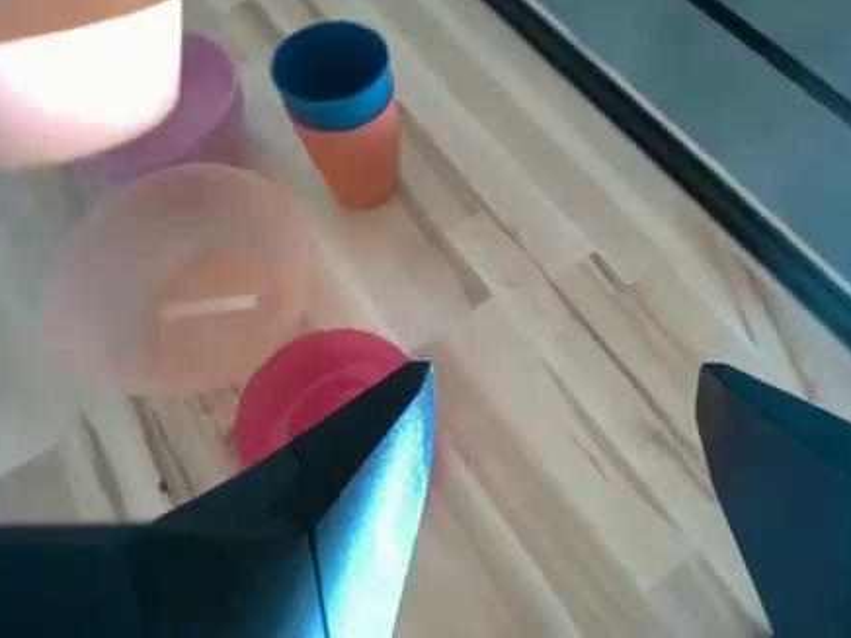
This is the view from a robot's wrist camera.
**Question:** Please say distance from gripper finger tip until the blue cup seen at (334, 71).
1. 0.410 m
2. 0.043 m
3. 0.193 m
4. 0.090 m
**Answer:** 1

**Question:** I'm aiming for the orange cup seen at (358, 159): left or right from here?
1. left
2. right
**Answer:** 1

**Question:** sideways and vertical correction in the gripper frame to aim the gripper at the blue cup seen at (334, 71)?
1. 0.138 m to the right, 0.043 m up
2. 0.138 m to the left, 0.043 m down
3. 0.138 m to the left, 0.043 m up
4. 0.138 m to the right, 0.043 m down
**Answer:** 3

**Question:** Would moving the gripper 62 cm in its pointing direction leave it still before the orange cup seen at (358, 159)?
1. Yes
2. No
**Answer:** 2

